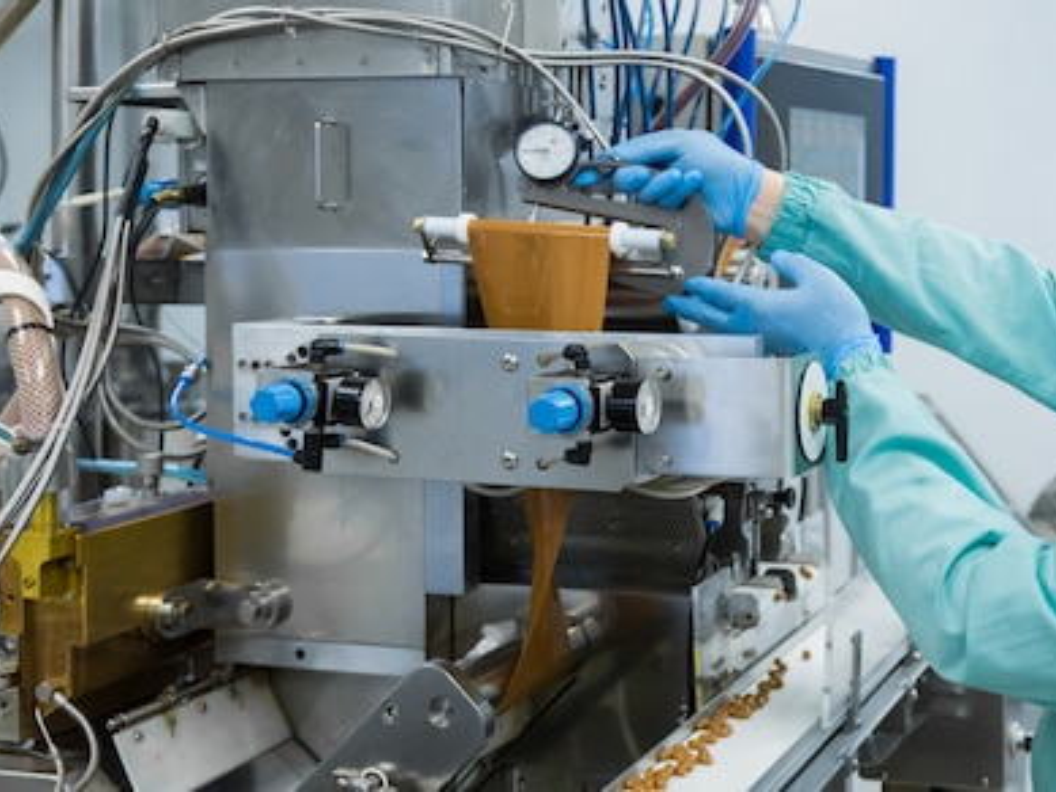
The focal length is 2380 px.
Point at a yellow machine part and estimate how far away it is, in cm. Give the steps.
Pixel: (101, 595)
Opposite edges: (20, 660), (210, 508)
Size in pixels = √((210 − 20)² + (660 − 508)²) = 243 px
Real size ≈ 22.4 cm
Depth = focal length × real size ÷ size in pixels = 2380 × 22.4 ÷ 243 = 219.4 cm
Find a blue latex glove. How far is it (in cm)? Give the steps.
Pixel: (783, 310)
Opposite edges: (666, 299), (870, 324)
Size in pixels = √((870 − 666)² + (324 − 299)²) = 206 px
Real size ≈ 19.1 cm
Depth = focal length × real size ÷ size in pixels = 2380 × 19.1 ÷ 206 = 220.7 cm
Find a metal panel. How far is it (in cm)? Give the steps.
Pixel: (519, 367)
Opposite edges: (237, 383), (796, 421)
Size in pixels = √((796 − 237)² + (421 − 383)²) = 560 px
Real size ≈ 48.6 cm
Depth = focal length × real size ÷ size in pixels = 2380 × 48.6 ÷ 560 = 206.6 cm
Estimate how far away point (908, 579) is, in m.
2.098
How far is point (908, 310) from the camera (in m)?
2.567
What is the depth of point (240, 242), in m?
2.307
